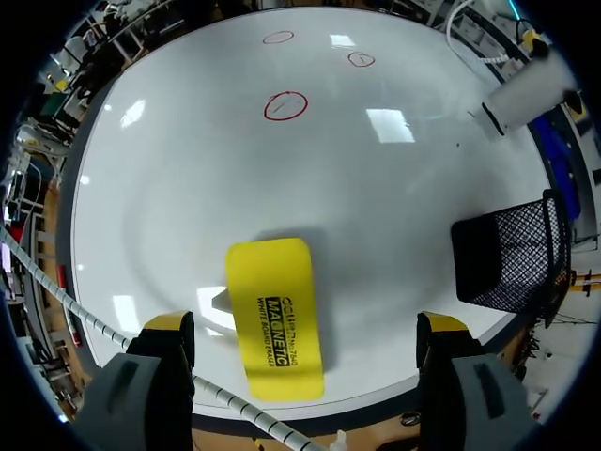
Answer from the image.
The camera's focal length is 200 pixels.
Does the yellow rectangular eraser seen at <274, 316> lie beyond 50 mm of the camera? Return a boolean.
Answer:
True
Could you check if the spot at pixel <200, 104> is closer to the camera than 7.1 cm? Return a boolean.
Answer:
False
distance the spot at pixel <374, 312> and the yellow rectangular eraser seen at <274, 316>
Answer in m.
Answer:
0.073
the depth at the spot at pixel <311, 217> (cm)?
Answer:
13.8
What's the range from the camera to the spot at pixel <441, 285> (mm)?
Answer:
131
